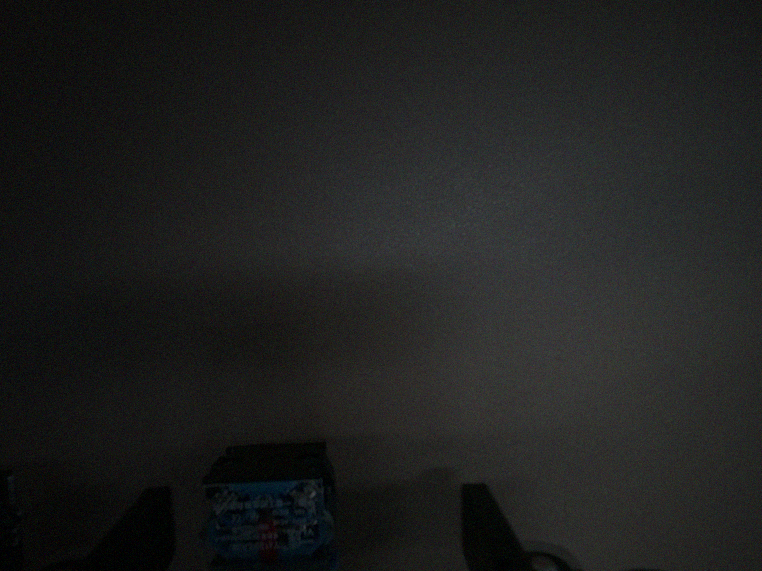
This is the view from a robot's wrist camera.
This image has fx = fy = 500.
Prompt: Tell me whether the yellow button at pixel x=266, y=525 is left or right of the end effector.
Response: Left.

